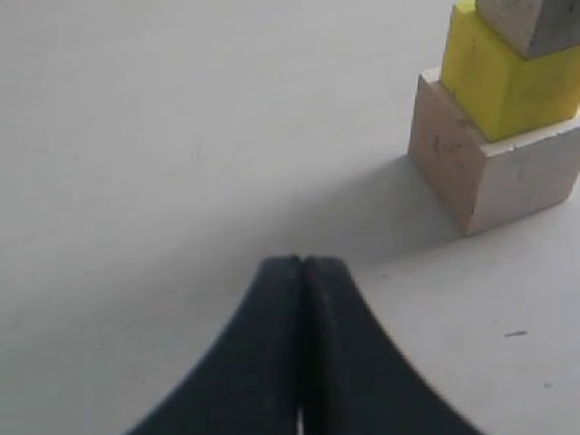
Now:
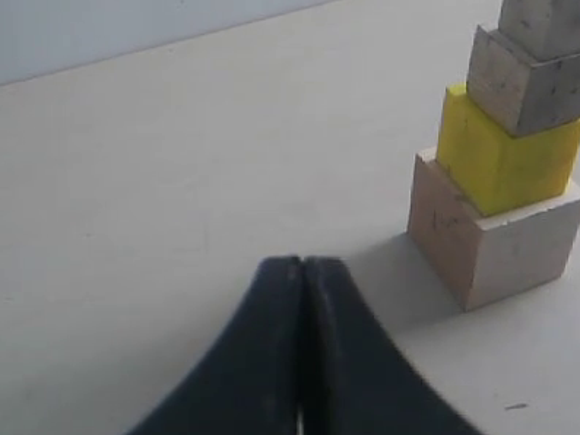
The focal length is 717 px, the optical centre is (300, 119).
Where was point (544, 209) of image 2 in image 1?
[553, 134]
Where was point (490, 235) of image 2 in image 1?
[494, 162]
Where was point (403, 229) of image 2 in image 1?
[404, 152]
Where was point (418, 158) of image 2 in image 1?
[421, 79]
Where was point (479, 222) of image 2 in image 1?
[484, 148]
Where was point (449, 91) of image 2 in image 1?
[456, 8]
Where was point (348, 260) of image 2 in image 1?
[345, 184]
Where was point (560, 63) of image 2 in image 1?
out of view
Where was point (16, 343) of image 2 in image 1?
[3, 268]
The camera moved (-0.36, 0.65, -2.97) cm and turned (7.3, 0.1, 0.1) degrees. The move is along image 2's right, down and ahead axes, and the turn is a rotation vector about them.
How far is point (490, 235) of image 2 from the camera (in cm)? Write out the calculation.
Same point in image 1: (494, 162)
Lens distortion: small
Corrected for the turn = (494, 162) rotated by (-7.3, -0.1, -0.1) degrees = (496, 255)
Shift in y = 255 - 235 = 20 px
Pixels from centre = 255 - 119 = 136 px
Depth = (focal length * move down - pixels from centre * move ahead) / shift = (717 * 0.65 - 136 * (-2.97)) / 20 = (466.05 - (-403.92)) / 20 = 869.97 / 20 = 43.5 cm
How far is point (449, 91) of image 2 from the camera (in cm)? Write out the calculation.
Same point in image 1: (456, 8)
Lens distortion: small
Corrected for the turn = (456, 8) rotated by (-7.3, -0.1, -0.1) degrees = (453, 100)
Shift in y = 100 - 91 = 9 px, too small to triangulate
Estimated depth ~ 44.7 cm
